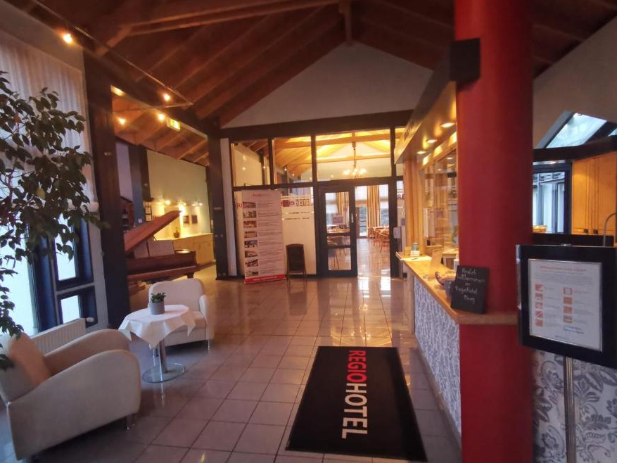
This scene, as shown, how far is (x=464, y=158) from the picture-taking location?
72.5 inches

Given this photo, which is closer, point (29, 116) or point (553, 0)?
point (29, 116)

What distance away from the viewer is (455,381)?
7.79 feet

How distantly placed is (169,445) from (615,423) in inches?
101

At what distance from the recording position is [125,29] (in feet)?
15.1

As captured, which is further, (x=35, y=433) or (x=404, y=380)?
(x=404, y=380)

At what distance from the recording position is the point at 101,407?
2420 mm

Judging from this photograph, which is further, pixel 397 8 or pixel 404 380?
pixel 397 8

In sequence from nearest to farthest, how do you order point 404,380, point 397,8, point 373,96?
1. point 404,380
2. point 397,8
3. point 373,96

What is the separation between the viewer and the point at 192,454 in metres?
2.25

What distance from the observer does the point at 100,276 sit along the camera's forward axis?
466 cm

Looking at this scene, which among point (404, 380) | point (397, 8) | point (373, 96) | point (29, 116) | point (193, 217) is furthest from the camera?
point (193, 217)

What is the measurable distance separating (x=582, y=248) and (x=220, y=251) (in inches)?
318

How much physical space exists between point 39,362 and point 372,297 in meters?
5.00

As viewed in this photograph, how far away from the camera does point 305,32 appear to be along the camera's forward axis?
735cm

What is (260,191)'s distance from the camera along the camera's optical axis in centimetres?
810

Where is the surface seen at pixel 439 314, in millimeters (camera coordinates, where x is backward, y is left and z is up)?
(-2827, -1075, -690)

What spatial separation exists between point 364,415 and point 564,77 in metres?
5.73

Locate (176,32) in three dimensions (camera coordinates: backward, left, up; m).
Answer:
(-5.77, 2.20, 3.31)

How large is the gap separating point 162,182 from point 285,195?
4.62m

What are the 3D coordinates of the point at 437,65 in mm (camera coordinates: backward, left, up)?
(-2067, -758, 976)

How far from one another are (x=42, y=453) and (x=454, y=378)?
9.68 feet

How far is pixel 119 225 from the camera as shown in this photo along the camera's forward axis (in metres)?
4.87
